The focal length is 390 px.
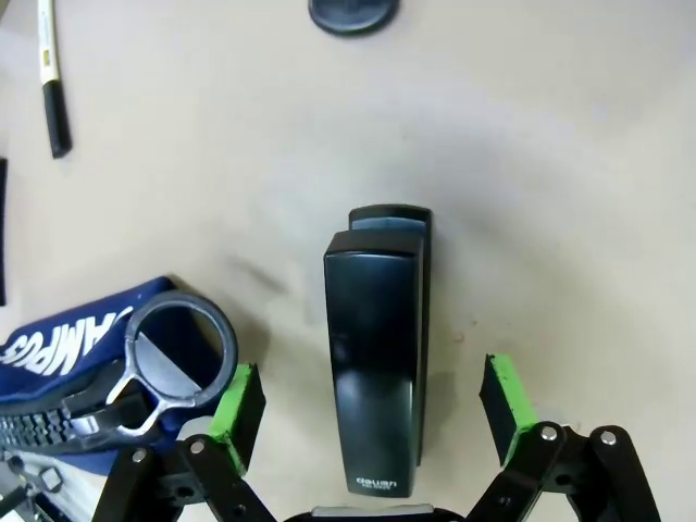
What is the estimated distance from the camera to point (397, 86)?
0.473 feet

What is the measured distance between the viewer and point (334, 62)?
0.15m

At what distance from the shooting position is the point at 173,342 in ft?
0.48

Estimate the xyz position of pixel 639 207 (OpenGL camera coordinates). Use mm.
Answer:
(119, 25, -130)

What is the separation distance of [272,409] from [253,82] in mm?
153

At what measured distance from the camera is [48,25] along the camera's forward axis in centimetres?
16.9

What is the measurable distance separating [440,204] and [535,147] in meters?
0.04

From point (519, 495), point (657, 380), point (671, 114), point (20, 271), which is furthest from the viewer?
point (20, 271)

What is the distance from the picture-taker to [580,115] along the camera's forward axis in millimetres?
130

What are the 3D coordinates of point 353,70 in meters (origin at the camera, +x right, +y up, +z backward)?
(0.002, 0.080, -0.146)

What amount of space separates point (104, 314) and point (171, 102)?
0.376 ft

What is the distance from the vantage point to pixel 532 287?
14.7cm

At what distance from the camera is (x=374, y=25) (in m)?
0.14

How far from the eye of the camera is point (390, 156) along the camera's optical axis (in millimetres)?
150

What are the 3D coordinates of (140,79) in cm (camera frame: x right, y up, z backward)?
(-10.7, 9.7, -16.8)

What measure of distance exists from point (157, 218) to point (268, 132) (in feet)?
0.23

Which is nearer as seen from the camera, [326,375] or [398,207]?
[398,207]

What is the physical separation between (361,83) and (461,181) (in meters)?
0.06

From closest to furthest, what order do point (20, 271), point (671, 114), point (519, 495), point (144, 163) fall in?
point (519, 495) < point (671, 114) < point (144, 163) < point (20, 271)

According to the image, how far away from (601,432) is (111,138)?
243mm

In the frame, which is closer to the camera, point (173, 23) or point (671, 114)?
point (671, 114)

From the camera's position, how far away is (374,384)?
0.12m
